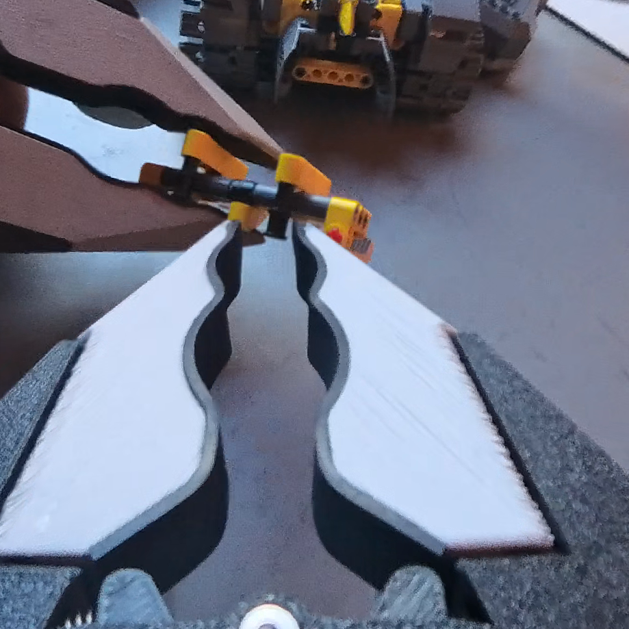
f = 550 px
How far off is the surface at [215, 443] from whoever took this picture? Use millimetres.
That's 76 millimetres.
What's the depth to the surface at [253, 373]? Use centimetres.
Its depth is about 20.2 centimetres.
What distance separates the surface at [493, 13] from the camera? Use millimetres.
It's 314 millimetres away.
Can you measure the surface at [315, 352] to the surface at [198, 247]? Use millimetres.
~35 millimetres
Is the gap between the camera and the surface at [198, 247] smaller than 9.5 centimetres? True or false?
False.
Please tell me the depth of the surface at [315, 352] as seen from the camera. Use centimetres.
Close to 11.2 centimetres.
